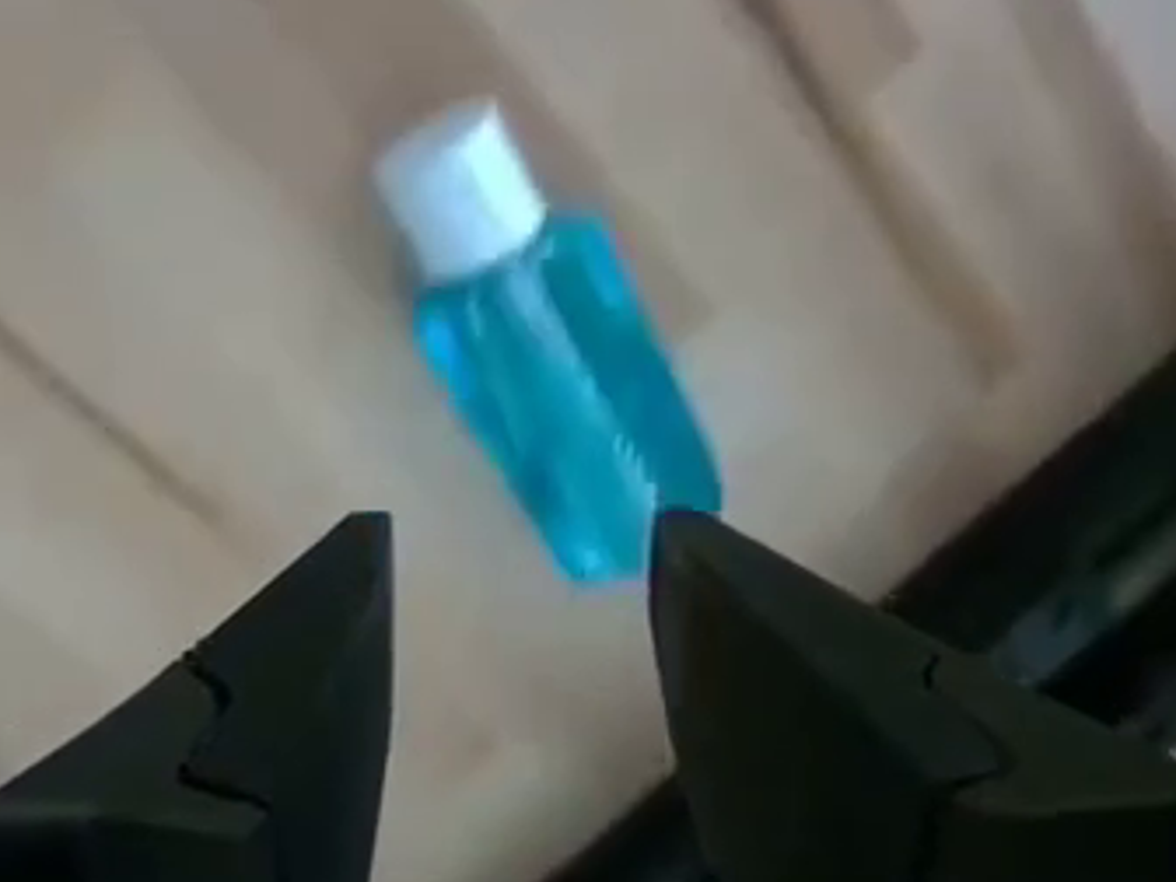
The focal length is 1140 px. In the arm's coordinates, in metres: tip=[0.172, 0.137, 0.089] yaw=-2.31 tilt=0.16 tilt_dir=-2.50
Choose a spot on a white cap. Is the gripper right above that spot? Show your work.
White cap: pixel (460, 194)
Going straight down, the gripper lands at: (410, 280)
Offset right in the picture ≈ 0.006 m
Offset up in the picture ≈ 0.018 m
Picture right, in the arm's axes = (cos(yaw), sin(yaw)) = (cos(-2.31), sin(-2.31)) = (-0.674, -0.739)
Picture up, in the arm's axes = (-sin(yaw), cos(yaw)) = (0.739, -0.674)
Move = offset right × picture right + offset up × picture up = 0.006 × (-0.674, -0.739) + 0.018 × (0.739, -0.674) = (0.009, -0.017) m
Goal = tip + move = (0.172, 0.137) + (0.009, -0.017) = (0.181, 0.120) m
Length of the move = √(0.009² + (-0.017)²) = 0.019 m
Lined up (within 0.02 m)? 0.019 < 0.02, so yes
